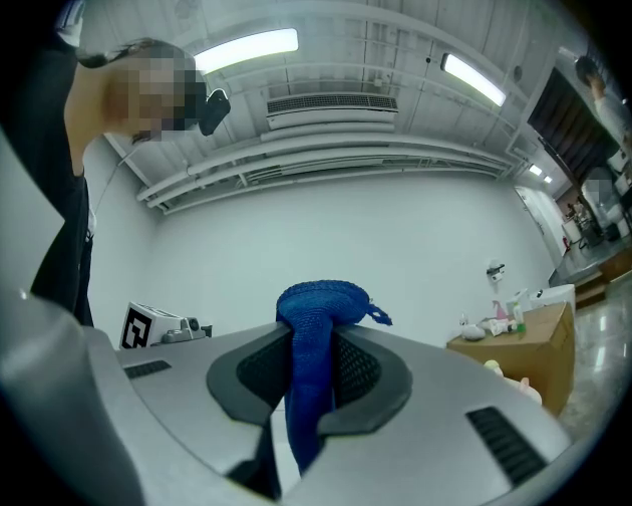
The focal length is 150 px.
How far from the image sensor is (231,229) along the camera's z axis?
4.827 ft

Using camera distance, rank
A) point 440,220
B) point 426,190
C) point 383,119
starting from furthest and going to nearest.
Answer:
1. point 426,190
2. point 440,220
3. point 383,119

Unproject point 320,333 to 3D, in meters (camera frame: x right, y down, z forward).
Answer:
(0.003, 0.049, 0.086)

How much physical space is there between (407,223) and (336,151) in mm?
1035

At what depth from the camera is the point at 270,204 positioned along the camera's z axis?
1.57m

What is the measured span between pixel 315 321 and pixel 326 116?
1.70 metres

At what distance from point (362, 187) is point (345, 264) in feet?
3.21

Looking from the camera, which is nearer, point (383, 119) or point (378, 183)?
point (383, 119)

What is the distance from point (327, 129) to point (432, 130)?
152.5cm

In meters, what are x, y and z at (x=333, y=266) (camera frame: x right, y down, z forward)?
(0.145, 0.112, 1.245)

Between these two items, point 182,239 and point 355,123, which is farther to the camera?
point 182,239

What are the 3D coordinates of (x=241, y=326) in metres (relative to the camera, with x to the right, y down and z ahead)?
(-0.591, 0.591, 1.070)

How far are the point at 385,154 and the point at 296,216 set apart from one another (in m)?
1.21

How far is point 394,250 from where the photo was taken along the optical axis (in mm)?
1276

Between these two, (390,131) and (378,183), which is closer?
(390,131)

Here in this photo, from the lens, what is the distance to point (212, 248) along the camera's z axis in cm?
138.9

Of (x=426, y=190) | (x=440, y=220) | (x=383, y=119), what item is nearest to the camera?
(x=383, y=119)

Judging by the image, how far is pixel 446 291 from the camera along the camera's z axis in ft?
3.52

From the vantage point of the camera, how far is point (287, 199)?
5.222 ft

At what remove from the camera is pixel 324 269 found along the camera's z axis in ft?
4.06

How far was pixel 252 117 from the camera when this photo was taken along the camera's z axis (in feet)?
3.85

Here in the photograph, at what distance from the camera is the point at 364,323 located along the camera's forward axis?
3.399ft

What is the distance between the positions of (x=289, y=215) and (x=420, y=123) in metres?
2.03
